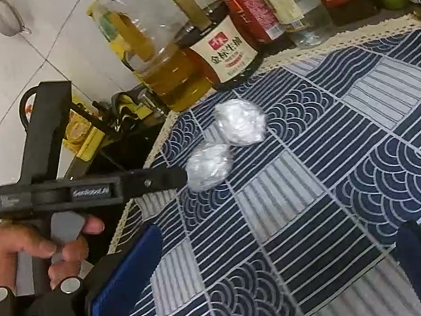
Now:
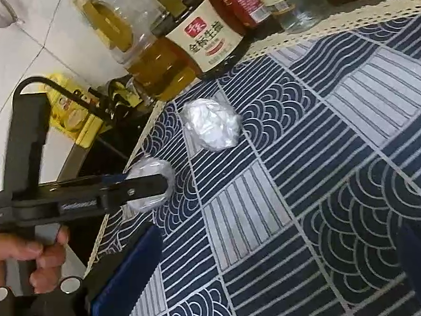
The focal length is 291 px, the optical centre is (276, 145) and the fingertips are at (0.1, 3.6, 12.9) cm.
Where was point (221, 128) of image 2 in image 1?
[252, 124]
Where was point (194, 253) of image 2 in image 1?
[231, 234]
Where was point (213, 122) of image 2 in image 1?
[246, 119]
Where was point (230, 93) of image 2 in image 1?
[250, 99]
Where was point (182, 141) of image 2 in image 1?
[203, 143]
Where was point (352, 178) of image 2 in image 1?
[372, 153]
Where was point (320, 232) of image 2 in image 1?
[351, 196]
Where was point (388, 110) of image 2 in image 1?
[394, 103]
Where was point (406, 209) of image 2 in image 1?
[418, 170]
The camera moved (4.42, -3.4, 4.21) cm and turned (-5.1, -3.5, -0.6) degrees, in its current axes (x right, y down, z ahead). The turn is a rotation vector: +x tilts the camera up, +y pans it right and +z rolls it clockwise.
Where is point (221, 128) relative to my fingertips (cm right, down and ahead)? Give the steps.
In image 1: (252, 124)
Lens distortion: small
Corrected for the turn = (252, 124) rotated by (5.1, 3.5, 0.6) degrees = (270, 98)
Shift in x = 270 - 221 = 49 px
Pixels from centre = 270 - 276 = -6 px
Depth = (focal length × move right - pixels from centre × move ahead) / shift = (291 × 4.42 - (-6) × 4.21) / 49 = (1286.22 - (-25.26)) / 49 = 1311.48 / 49 = 26.8 cm
Right of the camera = (x - centre x) × depth / focal length = (221 - 276) × 26.8 / 291 = -5.1 cm
Down from the camera = (y - centre y) × depth / focal length = (128 - 145) × 26.8 / 291 = -1.6 cm
Offset = (right, down, depth) - fingertips = (-5.1, -1.6, 26.8) - (0.1, 3.6, 12.9) = (-5.2, -5.2, 13.9) cm
Between the fingers? no
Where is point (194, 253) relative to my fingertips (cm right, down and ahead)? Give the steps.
In image 1: (231, 234)
Lens distortion: too large to triangulate
Depth by eye ≈ 23.5 cm
Right of the camera ≈ -7.2 cm
Down from the camera ≈ 9.5 cm
Offset = (right, down, depth) - fingertips = (-7.2, 9.5, 23.5) - (0.1, 3.6, 12.9) = (-7.3, 5.9, 10.6) cm
Between the fingers? no
